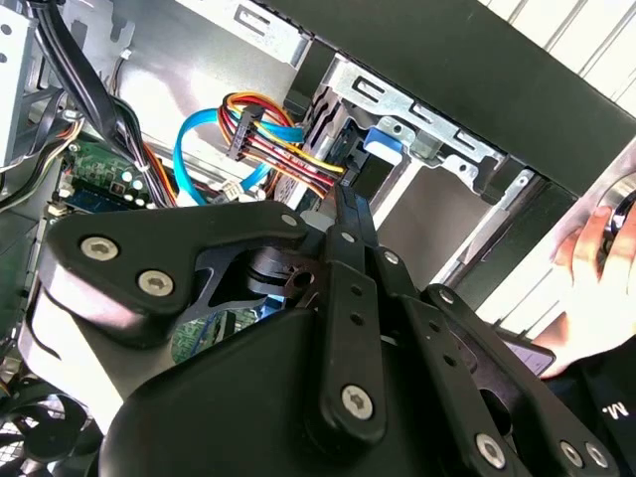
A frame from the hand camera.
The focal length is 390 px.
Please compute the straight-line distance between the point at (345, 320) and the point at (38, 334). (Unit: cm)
5.9
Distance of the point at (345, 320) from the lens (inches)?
3.2
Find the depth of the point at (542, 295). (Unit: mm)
426
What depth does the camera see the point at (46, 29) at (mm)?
163
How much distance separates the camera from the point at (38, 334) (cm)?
7.4
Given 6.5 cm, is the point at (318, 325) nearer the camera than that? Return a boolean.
false
